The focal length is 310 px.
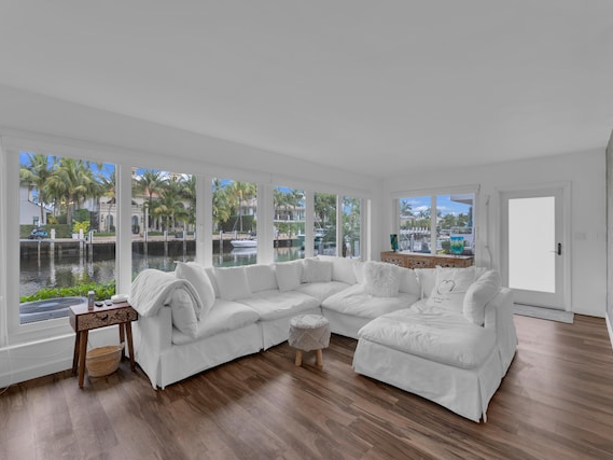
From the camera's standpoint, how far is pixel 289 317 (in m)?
3.45

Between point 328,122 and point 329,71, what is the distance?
1.04 meters

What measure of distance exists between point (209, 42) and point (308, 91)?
2.87 ft

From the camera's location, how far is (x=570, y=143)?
3.93 m

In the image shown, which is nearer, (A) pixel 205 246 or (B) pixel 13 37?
(B) pixel 13 37

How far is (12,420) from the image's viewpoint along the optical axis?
82.5 inches

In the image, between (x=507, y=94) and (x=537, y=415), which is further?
(x=507, y=94)

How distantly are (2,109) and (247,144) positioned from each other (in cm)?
232

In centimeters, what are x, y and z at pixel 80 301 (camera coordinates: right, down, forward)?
(-222, 70, 307)

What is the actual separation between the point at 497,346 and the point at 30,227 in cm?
410

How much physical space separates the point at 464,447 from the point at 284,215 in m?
3.67

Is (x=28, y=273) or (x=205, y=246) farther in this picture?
(x=205, y=246)

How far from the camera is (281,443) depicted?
1.84 meters

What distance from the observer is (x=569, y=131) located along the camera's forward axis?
137 inches

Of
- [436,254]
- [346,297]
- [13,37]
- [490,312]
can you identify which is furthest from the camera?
[436,254]

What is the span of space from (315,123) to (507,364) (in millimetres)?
2941

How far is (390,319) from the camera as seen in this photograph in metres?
2.74

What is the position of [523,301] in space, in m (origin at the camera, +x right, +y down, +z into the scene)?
(3.54, 1.16, 4.94)

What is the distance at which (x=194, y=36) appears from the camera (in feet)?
6.00

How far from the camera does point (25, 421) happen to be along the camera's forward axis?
2.09 metres

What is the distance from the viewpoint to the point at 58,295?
2963 millimetres

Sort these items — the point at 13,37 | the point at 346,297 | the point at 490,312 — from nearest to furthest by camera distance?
1. the point at 13,37
2. the point at 490,312
3. the point at 346,297

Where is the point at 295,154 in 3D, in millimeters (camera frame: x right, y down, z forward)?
(-156, -1136, 4633)
